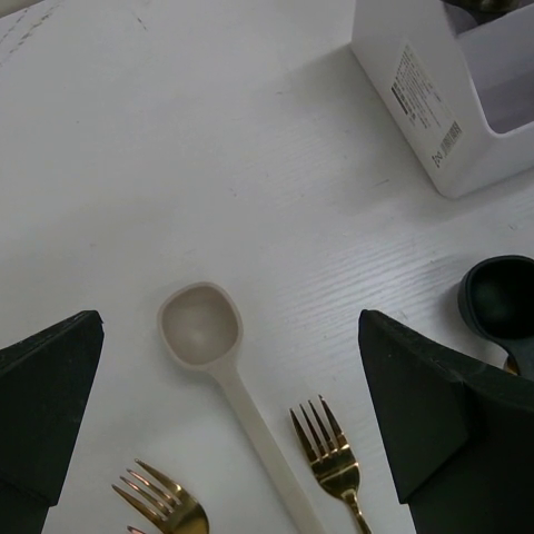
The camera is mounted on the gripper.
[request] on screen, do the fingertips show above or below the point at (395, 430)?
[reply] above
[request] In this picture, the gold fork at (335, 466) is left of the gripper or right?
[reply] right
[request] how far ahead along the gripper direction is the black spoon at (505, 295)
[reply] approximately 5.7 centimeters
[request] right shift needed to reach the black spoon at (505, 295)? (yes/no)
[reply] yes
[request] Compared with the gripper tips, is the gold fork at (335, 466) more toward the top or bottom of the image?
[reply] bottom
